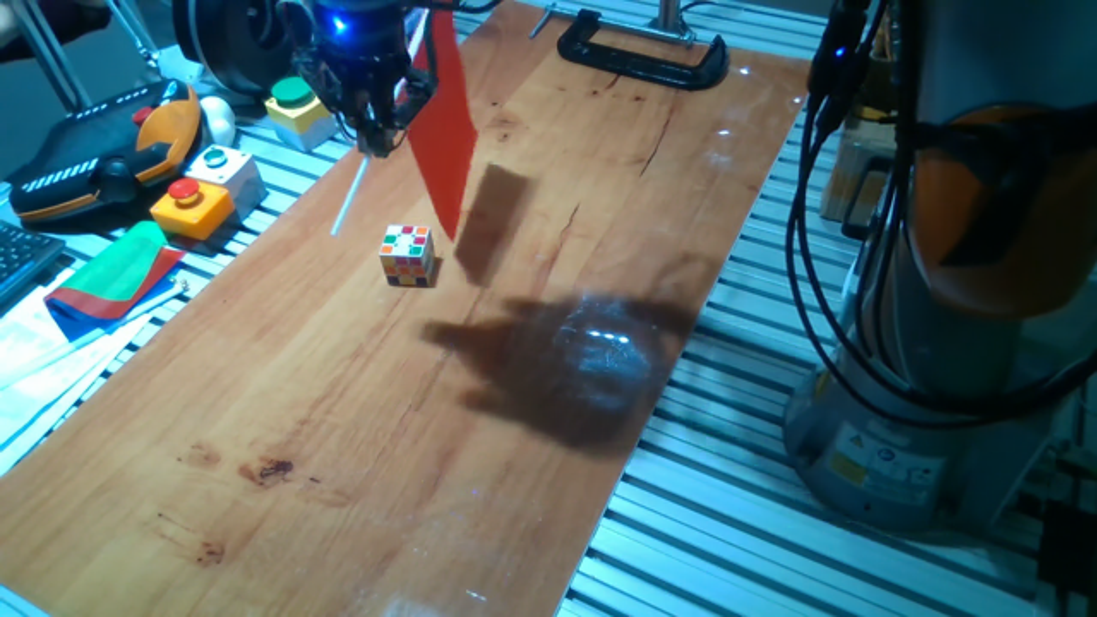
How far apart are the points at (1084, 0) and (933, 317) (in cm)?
20.8
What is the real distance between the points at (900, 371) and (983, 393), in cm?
6.5
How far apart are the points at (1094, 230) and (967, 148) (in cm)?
8.9
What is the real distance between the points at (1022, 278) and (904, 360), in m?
0.191
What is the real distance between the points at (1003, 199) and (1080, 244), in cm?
5.3
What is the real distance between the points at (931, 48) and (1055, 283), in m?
0.162
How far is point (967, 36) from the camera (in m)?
0.453
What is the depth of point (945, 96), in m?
0.474
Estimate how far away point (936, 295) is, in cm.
52.2
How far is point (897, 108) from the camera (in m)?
0.519
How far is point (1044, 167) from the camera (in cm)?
45.7
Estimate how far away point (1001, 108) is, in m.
0.456
